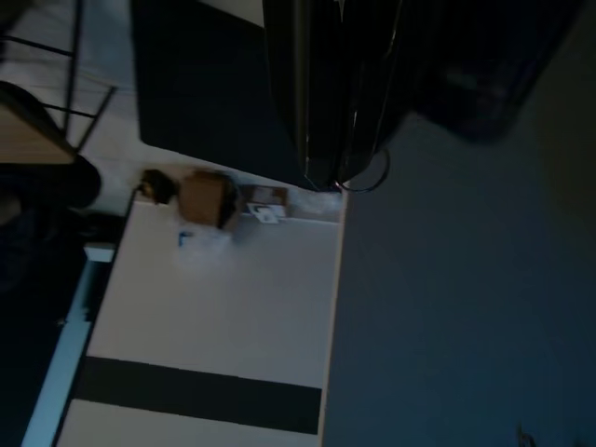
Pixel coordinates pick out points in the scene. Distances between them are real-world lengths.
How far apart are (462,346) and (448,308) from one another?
30mm

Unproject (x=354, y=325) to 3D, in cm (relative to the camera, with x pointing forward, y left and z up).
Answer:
(29.2, -4.5, -7.7)

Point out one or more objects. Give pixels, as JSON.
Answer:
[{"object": "keys", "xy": [365, 178]}]

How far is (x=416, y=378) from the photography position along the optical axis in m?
0.272

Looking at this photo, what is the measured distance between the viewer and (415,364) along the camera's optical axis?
10.88 inches

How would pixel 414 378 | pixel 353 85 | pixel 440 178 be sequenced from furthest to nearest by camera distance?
pixel 440 178
pixel 414 378
pixel 353 85

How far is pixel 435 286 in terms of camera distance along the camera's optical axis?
0.981ft

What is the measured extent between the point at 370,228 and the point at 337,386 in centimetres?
13.0

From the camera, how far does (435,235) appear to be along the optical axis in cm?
31.5

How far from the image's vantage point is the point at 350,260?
31.3 cm

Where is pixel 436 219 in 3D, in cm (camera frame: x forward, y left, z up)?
(32.0, -12.0, 0.6)

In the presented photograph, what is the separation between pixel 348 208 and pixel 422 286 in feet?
0.295

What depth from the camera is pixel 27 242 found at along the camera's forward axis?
1.016 m

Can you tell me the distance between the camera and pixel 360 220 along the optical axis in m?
0.324

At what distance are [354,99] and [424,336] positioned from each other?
253 mm

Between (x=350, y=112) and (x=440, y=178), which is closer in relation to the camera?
(x=350, y=112)

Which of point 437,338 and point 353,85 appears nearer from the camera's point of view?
point 353,85

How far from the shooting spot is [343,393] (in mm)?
274
